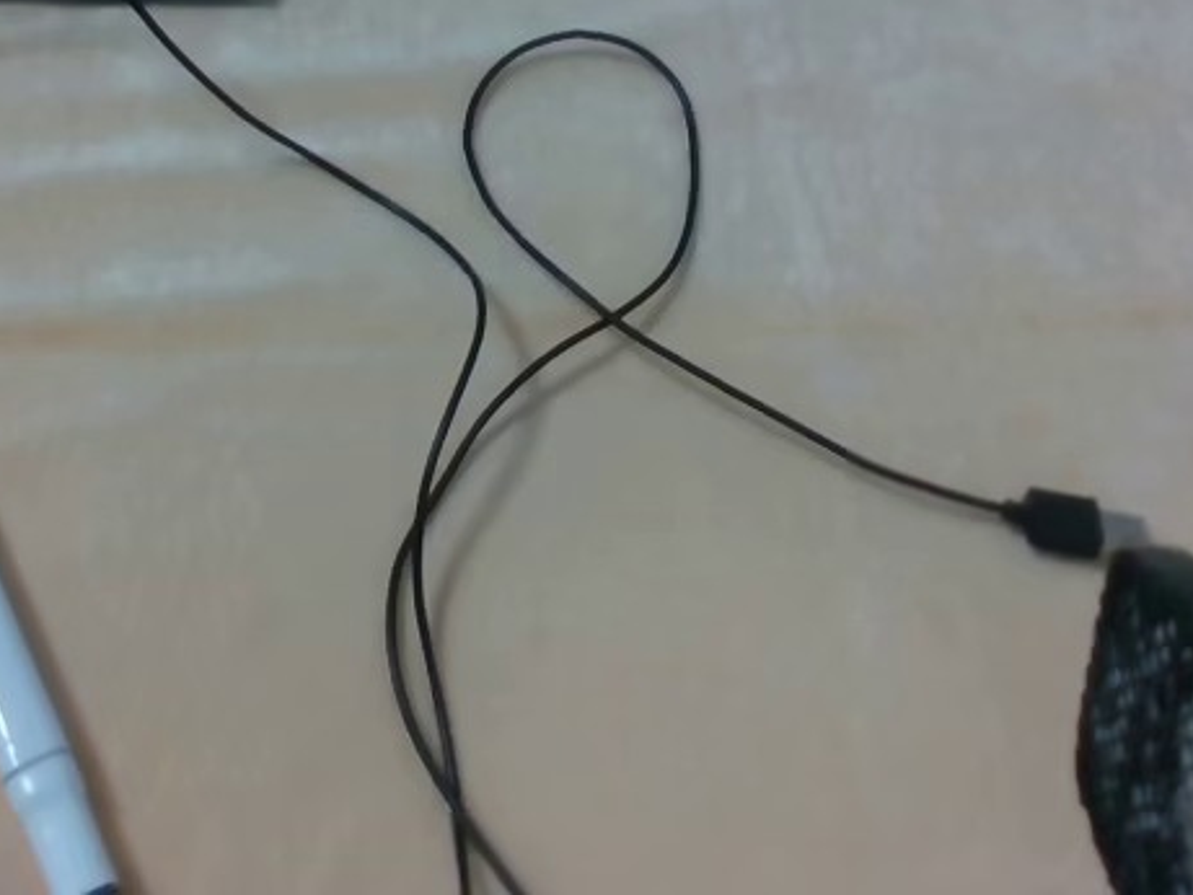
<question>What's the USB plug at (1059, 521)'s width, in millimeters? Tell me briefly.</question>
<answer>Around 16 mm across.</answer>
<question>How long is it, the USB plug at (1059, 521), in millimeters? Tell me briefly.</question>
<answer>I'd guess 37 mm.</answer>
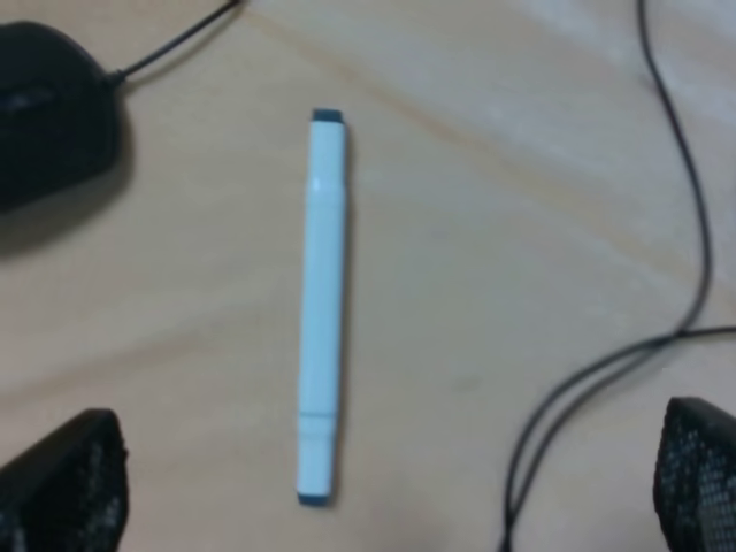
<question>What's the pen at (321, 311)'s width, in millimeters? Tell me briefly.</question>
<answer>Around 15 mm across.</answer>
<question>How long is it, the pen at (321, 311), in millimeters? Tell me briefly.</question>
<answer>I'd guess 154 mm.</answer>
